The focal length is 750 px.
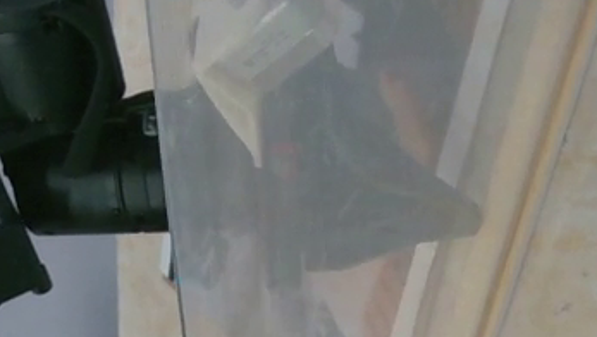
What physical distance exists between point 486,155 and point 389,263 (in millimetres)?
75

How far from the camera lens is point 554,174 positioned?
13.90 inches

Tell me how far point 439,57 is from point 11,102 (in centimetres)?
20.7

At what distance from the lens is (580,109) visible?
34.2 centimetres

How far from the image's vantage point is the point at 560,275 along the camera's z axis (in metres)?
0.351

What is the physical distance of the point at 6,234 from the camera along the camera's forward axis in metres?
0.292

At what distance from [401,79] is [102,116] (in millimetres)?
156

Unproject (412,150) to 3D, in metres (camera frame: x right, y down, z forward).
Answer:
(0.059, -0.008, 0.390)

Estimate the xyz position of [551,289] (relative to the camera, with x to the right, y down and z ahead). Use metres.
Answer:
(0.122, 0.059, 0.355)

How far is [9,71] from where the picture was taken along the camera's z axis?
0.280m

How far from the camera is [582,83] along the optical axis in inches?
13.43

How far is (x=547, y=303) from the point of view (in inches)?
14.08

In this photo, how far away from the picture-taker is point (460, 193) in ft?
1.262

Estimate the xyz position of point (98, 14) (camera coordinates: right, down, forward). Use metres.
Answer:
(-0.076, -0.057, 0.291)

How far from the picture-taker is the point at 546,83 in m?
0.356
